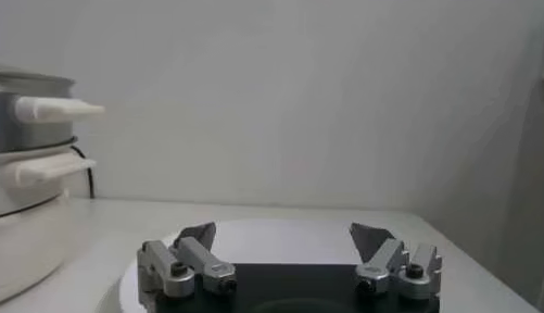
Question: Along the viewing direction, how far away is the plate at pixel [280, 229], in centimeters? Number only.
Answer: 51.6

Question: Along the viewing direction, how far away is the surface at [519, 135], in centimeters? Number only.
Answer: 68.2

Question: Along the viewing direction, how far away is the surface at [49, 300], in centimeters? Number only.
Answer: 35.0

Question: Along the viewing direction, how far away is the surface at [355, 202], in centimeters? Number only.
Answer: 70.2

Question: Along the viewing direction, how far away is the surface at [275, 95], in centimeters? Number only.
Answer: 66.6

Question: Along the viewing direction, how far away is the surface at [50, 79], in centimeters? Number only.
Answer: 35.7

